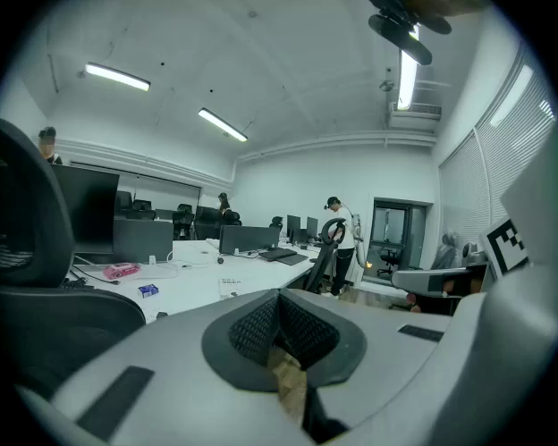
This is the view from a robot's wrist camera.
How far away does the spot at [198, 292] sit from the point where this was shot? No need to be exact. Use a full sentence.
In camera coordinates, the spot at [198, 292] has a depth of 0.5 m.
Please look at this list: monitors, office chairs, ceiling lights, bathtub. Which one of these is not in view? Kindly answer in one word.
Bathtub
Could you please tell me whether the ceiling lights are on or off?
The ceiling lights are on.
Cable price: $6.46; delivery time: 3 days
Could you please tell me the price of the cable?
$6.46
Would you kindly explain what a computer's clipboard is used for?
A clipboard temporarily holds copied or cut data so that it can be pasted elsewhere.
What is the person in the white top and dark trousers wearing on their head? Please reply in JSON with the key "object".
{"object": "cap"}
Straight-line distance, the spot at [377, 205] to the spot at [198, 292]? No need to be exact. Use a full sentence.
distance from the spot at [377, 205] to the spot at [198, 292] is roughly 3.1 m
